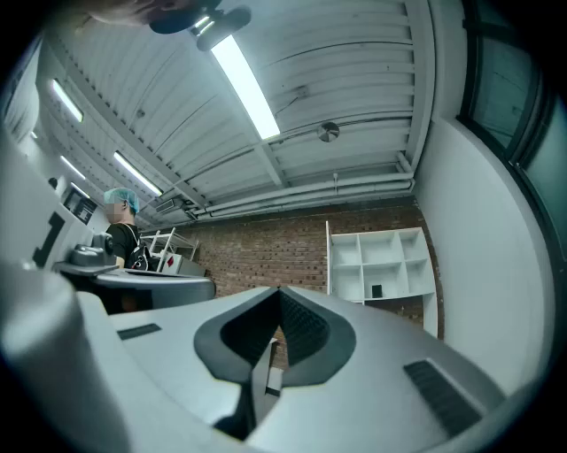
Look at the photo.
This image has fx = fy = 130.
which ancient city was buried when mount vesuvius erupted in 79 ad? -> pompeii was buried by that eruption, along with nearby herculaneum.
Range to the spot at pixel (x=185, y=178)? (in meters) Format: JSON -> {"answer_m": 2.2}
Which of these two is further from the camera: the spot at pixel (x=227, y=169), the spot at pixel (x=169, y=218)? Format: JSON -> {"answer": "spot at pixel (x=169, y=218)"}
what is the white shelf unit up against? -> it's up against the brick wall.
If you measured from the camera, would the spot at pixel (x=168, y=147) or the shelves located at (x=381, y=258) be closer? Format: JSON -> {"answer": "shelves located at (x=381, y=258)"}
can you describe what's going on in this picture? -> it's a wide fisheye view of a room with a white beamed ceiling, long strip lights and a brick wall at the back. a big grey gripper fills the bottom of the frame, and a white cubby shelf stands on the right. on the left there's a person in a bluish hair cover and dark top.
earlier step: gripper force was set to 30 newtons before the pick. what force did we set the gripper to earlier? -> it was set to 30 newtons.
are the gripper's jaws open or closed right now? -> they look partly open, with a gap between the two dark pads.
